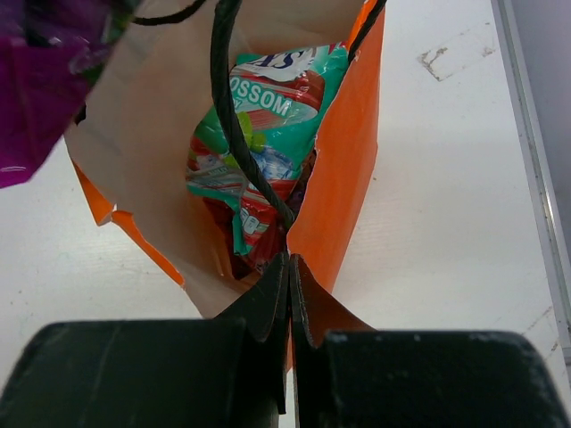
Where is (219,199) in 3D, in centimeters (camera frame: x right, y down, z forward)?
(-4.5, -1.2, 21.4)

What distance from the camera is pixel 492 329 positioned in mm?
381

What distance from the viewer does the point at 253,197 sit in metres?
0.204

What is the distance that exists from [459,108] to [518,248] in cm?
18.1

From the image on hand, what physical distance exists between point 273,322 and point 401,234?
353 millimetres

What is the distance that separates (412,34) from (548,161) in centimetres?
23.7

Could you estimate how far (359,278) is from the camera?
39.9 cm

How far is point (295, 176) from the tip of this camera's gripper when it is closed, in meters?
0.079

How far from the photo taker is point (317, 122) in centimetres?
20.3

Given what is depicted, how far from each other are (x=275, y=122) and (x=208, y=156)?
0.049 metres

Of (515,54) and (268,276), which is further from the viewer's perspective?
(515,54)

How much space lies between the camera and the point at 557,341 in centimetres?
37.5

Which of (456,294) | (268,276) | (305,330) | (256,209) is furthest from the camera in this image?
(456,294)

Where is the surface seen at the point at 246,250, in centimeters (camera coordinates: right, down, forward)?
(-2.7, 1.8, 20.4)

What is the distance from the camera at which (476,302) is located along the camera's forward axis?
0.387 m

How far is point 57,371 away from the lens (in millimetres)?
31

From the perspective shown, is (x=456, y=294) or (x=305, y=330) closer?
(x=305, y=330)

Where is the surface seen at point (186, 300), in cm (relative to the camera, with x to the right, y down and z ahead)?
(-12.3, 9.3, 40.6)

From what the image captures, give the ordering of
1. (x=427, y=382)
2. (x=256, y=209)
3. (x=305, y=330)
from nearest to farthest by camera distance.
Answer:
(x=427, y=382), (x=305, y=330), (x=256, y=209)

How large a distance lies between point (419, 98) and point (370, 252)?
0.204 m

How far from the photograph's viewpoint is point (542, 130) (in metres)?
0.450

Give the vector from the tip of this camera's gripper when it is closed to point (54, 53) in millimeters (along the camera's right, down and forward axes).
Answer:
(-62, -63, -56)

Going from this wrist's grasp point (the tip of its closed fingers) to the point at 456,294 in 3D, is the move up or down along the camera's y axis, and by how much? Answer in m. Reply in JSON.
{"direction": "down", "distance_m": 0.066}

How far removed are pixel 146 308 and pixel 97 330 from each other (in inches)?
16.25

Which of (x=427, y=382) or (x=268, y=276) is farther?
(x=268, y=276)

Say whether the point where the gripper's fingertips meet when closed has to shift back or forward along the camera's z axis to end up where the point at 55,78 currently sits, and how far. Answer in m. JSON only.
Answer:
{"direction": "back", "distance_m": 0.053}

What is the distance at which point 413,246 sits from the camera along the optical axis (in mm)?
402
